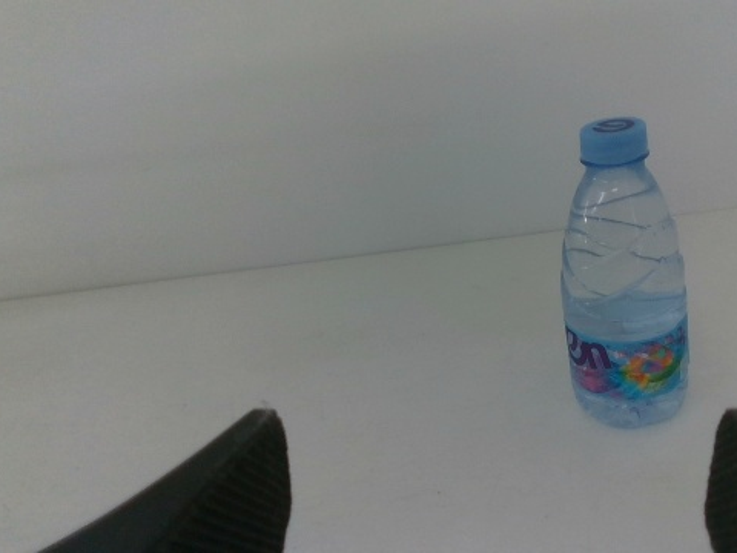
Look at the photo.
* **claw tip to the bottle distance:** 228 millimetres
